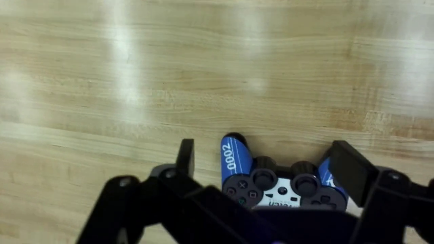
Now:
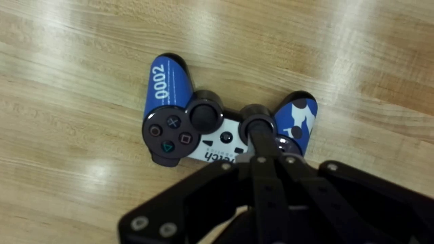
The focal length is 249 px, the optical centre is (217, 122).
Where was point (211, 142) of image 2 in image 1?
[271, 195]
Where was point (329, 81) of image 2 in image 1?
[363, 130]
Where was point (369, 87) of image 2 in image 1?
[403, 130]
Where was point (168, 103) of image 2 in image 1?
[237, 172]
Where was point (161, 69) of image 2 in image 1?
[228, 146]
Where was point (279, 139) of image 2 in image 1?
[324, 190]
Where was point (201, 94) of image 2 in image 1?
[259, 160]
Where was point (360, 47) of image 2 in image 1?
[387, 100]
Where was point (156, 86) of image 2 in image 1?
[226, 160]
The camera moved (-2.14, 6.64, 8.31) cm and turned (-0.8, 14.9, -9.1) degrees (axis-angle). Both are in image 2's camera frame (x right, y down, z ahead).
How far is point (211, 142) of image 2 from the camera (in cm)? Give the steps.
In image 1: (271, 195)
Lens distortion: small
With the camera's turn undone = (271, 195) rotated by (0.8, -14.9, 9.1) degrees = (194, 192)
Shift in y = 192 − 142 = 50 px
Pixels from centre = 192 − 122 = 70 px
Depth = (focal length × move down − pixels from centre × move ahead) / shift = (249 × 6.64 − 70 × 8.31) / 50 = (1653.36 − 581.7) / 50 = 1071.66 / 50 = 21.4 cm
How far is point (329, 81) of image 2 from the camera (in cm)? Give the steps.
In image 1: (363, 130)
Lens distortion: small
With the camera's turn undone = (363, 130) rotated by (0.8, -14.9, 9.1) degrees = (284, 142)
Shift in y = 142 − 81 = 61 px
Pixels from centre = 142 − 122 = 20 px
Depth = (focal length × move down − pixels from centre × move ahead) / shift = (249 × 6.64 − 20 × 8.31) / 61 = (1653.36 − 166.2) / 61 = 1487.16 / 61 = 24.4 cm
